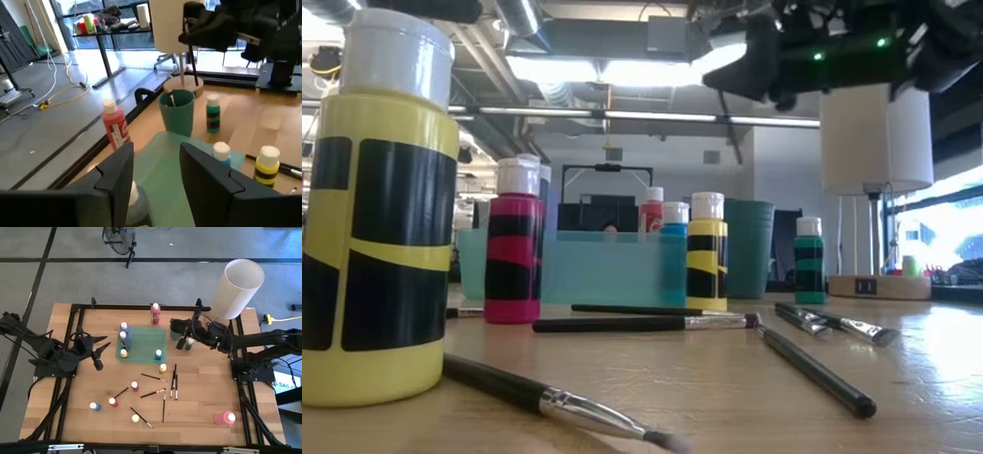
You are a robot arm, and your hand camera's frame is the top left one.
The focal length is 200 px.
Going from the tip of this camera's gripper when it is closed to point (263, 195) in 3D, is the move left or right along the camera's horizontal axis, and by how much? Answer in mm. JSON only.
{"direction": "right", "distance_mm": 29}

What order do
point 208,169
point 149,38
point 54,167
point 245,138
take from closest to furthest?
point 208,169 < point 245,138 < point 54,167 < point 149,38

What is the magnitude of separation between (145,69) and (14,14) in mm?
3119

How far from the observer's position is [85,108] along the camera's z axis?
2550 millimetres

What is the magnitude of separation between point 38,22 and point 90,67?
72.78 inches

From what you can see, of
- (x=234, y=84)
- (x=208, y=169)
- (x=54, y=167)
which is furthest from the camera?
(x=54, y=167)

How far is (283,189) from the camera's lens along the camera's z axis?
39.0 centimetres

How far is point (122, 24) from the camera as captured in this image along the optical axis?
7.865 feet

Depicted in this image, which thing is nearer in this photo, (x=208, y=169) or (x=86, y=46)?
(x=208, y=169)

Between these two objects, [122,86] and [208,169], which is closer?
[208,169]

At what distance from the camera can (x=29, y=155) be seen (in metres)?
1.921

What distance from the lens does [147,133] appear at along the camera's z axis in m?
0.582

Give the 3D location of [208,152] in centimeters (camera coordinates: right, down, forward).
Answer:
(10.7, 7.3, 39.2)

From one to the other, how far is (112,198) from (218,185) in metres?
0.033

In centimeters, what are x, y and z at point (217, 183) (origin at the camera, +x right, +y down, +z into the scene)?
(2.1, 2.2, 6.6)

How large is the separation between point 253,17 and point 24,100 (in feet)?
11.442

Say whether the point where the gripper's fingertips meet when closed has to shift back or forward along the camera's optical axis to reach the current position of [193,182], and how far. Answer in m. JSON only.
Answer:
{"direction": "back", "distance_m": 0.024}

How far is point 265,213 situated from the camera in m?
0.046

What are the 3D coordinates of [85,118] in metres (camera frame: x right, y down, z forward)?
(-0.763, 0.062, 2.331)

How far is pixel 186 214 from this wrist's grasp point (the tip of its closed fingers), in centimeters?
31.7

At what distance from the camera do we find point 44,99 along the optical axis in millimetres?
2966

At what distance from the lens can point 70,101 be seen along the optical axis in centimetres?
276.8

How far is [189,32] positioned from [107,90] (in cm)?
263.7

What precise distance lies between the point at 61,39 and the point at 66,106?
8.839 ft

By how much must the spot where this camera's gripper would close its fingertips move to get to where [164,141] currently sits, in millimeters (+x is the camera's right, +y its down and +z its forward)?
(28, 45, 366)

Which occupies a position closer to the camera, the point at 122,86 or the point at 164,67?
the point at 122,86

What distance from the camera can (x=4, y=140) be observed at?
2199 mm
